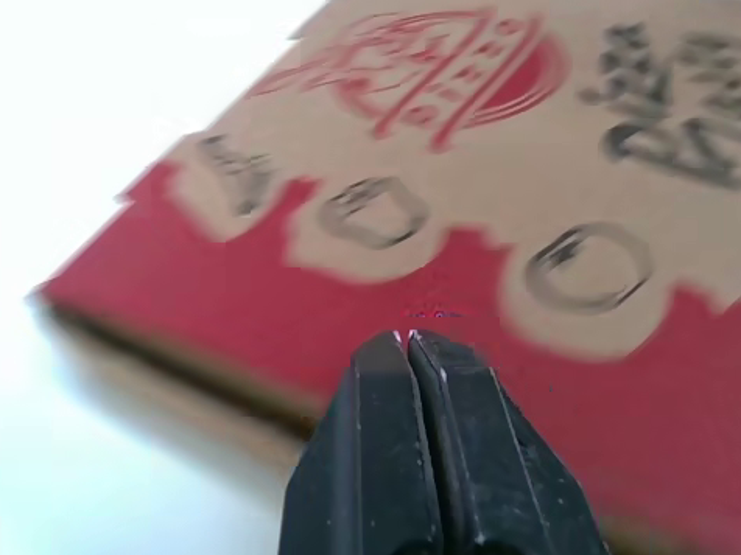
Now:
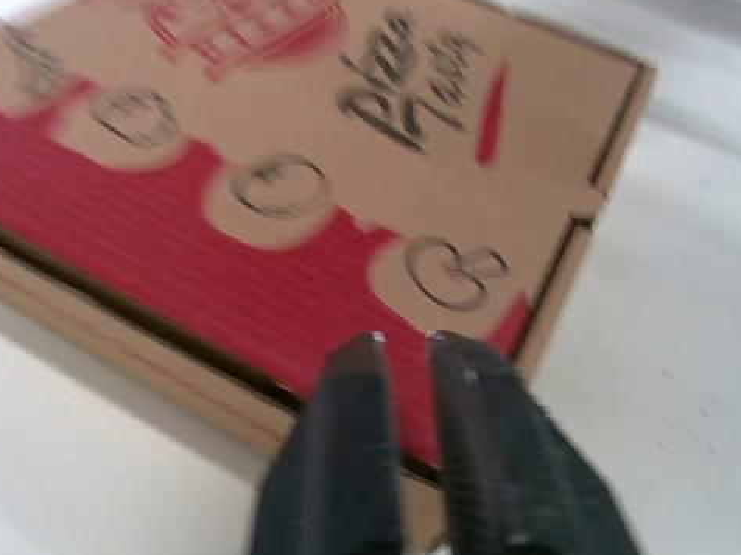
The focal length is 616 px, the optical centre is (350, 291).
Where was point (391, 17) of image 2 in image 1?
[614, 33]
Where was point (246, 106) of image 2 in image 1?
[494, 173]
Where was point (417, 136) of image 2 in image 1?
[723, 166]
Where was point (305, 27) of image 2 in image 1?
[515, 64]
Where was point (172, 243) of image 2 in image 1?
hidden
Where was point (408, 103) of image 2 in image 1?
[690, 129]
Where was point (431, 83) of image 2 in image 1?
[706, 98]
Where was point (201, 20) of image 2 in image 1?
[398, 84]
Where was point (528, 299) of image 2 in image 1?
out of view
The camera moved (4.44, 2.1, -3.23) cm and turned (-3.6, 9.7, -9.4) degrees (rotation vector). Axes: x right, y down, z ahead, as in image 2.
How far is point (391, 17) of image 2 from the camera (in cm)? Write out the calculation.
In image 1: (614, 33)
Lens distortion: small
With the camera's turn undone = (614, 33) rotated by (3.6, -9.7, 9.4) degrees = (543, 41)
Shift in x = 543 - 391 = 152 px
Pixels from centre = 543 - 350 = 193 px
Depth = (focal length * move right - pixels from centre * move ahead) / shift = (616 * 4.44 - 193 * (-3.23)) / 152 = (2735.04 - (-623.39)) / 152 = 3358.43 / 152 = 22.1 cm
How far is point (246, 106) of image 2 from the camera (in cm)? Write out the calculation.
In image 1: (494, 173)
Lens distortion: small
With the camera's turn undone = (494, 173) rotated by (3.6, -9.7, 9.4) degrees = (409, 153)
Shift in x = 409 - 246 = 163 px
Pixels from centre = 409 - 350 = 59 px
Depth = (focal length * move right - pixels from centre * move ahead) / shift = (616 * 4.44 - 59 * (-3.23)) / 163 = (2735.04 - (-190.57)) / 163 = 2925.61 / 163 = 17.9 cm
